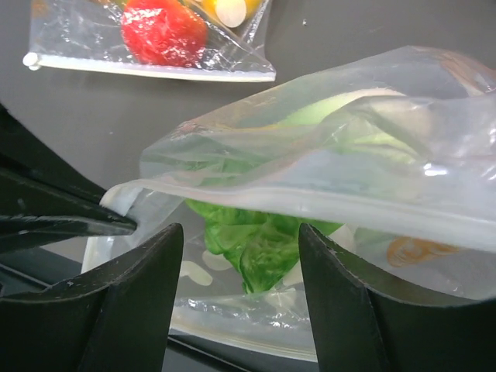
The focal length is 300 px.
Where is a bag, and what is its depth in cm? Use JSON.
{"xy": [174, 39], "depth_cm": 26.9}
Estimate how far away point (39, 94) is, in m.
0.381
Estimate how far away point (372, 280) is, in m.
0.081
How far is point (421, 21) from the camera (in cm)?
28.1
